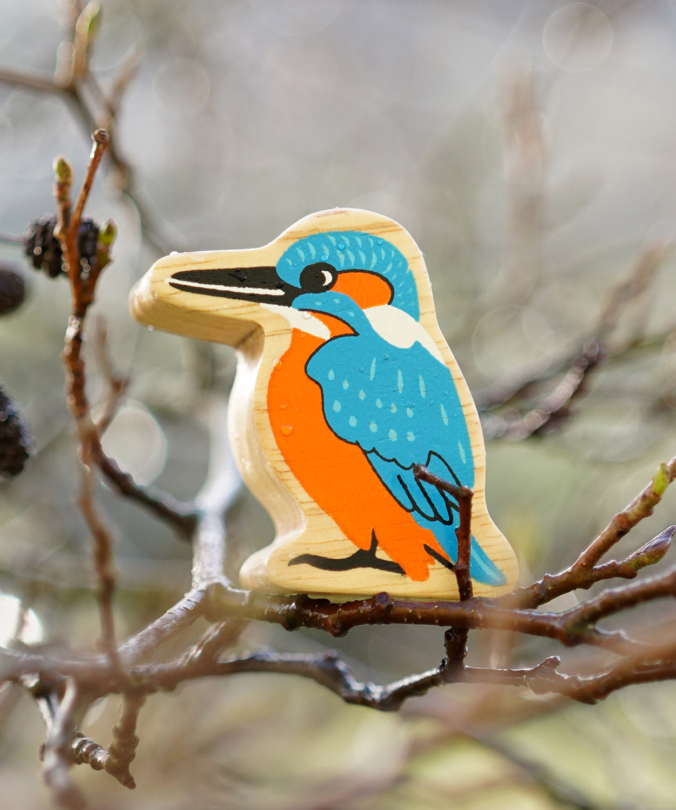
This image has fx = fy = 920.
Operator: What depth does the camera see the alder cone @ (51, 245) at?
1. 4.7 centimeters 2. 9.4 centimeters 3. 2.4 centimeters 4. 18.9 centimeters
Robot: 4. 18.9 centimeters
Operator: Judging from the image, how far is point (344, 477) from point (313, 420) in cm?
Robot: 1.3 centimeters.
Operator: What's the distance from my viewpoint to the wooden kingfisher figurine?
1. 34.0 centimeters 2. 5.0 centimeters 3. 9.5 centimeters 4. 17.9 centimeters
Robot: 4. 17.9 centimeters
